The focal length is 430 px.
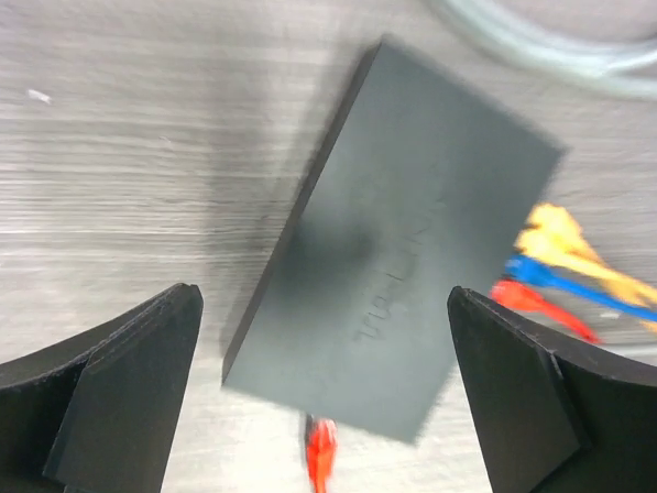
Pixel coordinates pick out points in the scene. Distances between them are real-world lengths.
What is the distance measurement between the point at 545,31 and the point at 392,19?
0.252 feet

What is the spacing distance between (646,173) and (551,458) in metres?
0.214

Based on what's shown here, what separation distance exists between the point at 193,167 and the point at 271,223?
4.1 centimetres

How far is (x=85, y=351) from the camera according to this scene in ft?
0.291

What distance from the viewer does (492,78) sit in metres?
0.201

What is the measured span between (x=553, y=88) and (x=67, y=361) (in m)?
0.227

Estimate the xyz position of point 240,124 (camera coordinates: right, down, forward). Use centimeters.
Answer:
(-3.7, -5.2, 18.3)

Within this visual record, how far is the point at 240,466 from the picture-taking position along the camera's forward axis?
218 mm

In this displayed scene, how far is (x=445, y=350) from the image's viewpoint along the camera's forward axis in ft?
0.654

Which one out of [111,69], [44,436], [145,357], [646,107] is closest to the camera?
[44,436]

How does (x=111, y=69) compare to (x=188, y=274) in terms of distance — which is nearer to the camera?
(x=111, y=69)

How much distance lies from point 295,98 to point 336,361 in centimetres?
11.5

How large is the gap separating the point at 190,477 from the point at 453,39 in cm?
24.4

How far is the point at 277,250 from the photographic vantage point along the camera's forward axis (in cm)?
18.2

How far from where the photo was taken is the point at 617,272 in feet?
0.790

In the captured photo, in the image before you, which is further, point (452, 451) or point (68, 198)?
point (452, 451)

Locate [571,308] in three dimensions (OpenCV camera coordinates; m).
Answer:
(0.137, 0.035, 0.239)

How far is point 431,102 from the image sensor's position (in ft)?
0.567

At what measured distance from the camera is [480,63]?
0.198 m

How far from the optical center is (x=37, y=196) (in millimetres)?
173

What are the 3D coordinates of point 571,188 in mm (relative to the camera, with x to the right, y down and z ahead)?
(127, -30, 223)

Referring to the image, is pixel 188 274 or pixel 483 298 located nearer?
pixel 483 298

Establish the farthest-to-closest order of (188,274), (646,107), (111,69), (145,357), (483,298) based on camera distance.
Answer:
(646,107) → (188,274) → (111,69) → (483,298) → (145,357)
